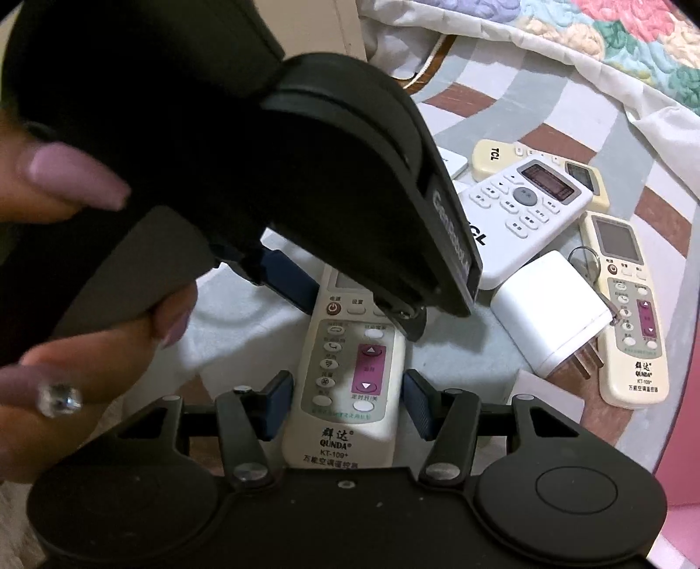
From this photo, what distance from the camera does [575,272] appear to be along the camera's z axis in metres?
0.14

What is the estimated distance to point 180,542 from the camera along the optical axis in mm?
35

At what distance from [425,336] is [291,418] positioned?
7.8 centimetres

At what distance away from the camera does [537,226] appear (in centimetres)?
14.5

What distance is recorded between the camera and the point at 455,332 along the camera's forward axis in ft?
0.53

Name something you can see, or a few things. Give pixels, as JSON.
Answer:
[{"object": "floral quilt", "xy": [568, 31]}]

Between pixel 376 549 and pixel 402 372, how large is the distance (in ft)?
0.31

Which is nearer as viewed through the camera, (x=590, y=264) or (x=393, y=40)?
(x=590, y=264)

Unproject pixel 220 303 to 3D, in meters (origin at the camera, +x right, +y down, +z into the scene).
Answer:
(-0.082, 0.001, 0.208)

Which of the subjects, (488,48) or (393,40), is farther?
(393,40)

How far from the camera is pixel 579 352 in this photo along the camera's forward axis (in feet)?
0.45

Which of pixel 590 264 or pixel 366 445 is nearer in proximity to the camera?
pixel 366 445

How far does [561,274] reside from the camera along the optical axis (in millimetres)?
139

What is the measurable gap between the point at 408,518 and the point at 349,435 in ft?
0.24

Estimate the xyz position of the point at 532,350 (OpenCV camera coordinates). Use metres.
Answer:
(0.089, 0.023, 0.134)

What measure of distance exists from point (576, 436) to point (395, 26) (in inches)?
18.64

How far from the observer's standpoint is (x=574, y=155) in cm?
23.4

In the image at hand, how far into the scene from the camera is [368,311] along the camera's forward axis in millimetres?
153
